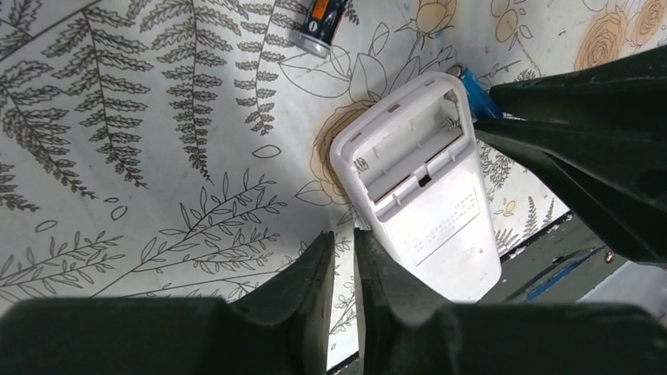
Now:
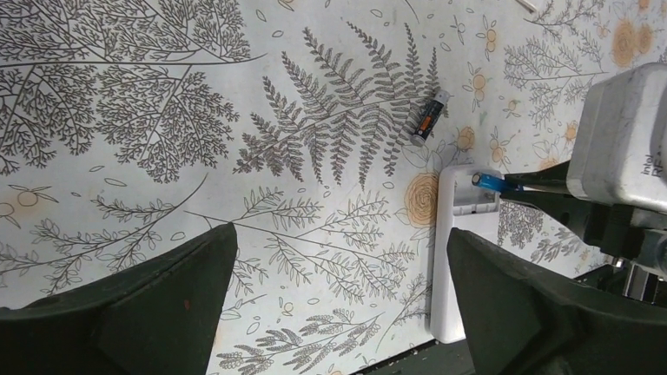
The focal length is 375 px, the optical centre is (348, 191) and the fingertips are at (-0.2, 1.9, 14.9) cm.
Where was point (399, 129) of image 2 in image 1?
[262, 26]
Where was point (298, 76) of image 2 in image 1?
out of view
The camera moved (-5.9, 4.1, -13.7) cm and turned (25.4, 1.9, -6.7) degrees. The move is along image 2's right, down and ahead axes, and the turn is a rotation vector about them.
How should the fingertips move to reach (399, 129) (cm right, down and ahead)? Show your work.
Match in image 1: (262, 26)
Lens distortion: small
With the camera's turn undone = (262, 26) rotated by (-25.4, -1.9, 6.7) degrees = (266, 192)
Shift in x = 266 - 399 = -133 px
Pixels from centre = 266 - 348 = -82 px
Depth = (focal length * move right - pixels from centre * move ahead) / shift = (375 * (-5.9) - (-82) * (-13.7)) / (-133) = (-2212.5 - 1123.4) / (-133) = -3335.9 / (-133) = 25.1 cm
Right of the camera = (x - centre x) * depth / focal length = (399 - 348) * 25.1 / 375 = 3.4 cm
Down from the camera = (y - centre y) * depth / focal length = (129 - 191) * 25.1 / 375 = -4.1 cm
Offset = (right, down, depth) - fingertips = (3.4, -4.1, 25.1) - (-0.2, 1.9, 14.9) = (3.6, -6.0, 10.2) cm
Would the fingertips close on that exact spot? no
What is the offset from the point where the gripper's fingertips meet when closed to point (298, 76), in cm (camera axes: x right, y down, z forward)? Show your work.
Match in image 1: out of view, so can't triangulate
Depth ~ 21.2 cm
Right of the camera = (x - centre x) * depth / focal length = (298 - 348) * 21.2 / 375 = -2.8 cm
Down from the camera = (y - centre y) * depth / focal length = (76 - 191) * 21.2 / 375 = -6.5 cm
Offset = (right, down, depth) - fingertips = (-2.8, -6.5, 21.2) - (-0.2, 1.9, 14.9) = (-2.6, -8.4, 6.3) cm
Would the fingertips close on that exact spot? no
